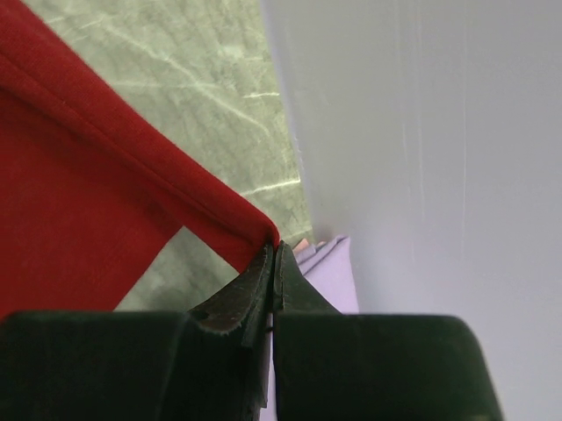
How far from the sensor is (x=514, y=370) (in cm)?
23.0

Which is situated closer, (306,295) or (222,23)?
(306,295)

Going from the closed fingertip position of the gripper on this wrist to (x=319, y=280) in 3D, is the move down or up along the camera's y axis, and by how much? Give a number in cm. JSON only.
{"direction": "down", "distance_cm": 3.1}

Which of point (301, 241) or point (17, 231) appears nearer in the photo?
point (17, 231)

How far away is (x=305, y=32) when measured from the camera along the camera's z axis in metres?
0.207

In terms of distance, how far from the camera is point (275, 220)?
0.262 m

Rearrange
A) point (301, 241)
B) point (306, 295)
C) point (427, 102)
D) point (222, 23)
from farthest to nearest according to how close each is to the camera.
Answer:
point (301, 241), point (222, 23), point (427, 102), point (306, 295)

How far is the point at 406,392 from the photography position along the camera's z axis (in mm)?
29

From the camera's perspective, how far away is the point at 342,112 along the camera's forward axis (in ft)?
0.720

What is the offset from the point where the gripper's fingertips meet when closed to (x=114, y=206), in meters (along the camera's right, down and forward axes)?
(-0.084, -0.020, 0.027)

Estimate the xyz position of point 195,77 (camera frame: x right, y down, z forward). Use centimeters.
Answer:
(-5.2, -7.4, 19.4)

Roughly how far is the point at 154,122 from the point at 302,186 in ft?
0.418

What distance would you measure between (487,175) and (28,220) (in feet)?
0.732

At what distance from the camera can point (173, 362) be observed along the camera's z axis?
3.2 centimetres

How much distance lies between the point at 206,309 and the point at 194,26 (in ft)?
0.550

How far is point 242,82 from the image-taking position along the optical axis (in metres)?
0.218

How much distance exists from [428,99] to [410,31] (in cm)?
3.5

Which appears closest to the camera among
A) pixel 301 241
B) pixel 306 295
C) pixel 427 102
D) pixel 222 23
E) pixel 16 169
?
pixel 306 295

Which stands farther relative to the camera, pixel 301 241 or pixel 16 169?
pixel 301 241

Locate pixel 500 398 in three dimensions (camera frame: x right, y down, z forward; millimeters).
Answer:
(158, 141, 253)

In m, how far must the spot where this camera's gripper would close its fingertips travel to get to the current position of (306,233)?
0.143

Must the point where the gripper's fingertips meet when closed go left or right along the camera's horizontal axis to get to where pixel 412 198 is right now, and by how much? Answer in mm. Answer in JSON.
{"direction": "right", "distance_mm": 83}

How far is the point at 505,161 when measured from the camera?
168 mm

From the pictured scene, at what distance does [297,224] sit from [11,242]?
0.601ft

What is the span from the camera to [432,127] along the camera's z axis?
184 millimetres

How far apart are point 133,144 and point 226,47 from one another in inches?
3.67

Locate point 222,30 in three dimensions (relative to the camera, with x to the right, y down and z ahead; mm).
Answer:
(-38, -105, 201)
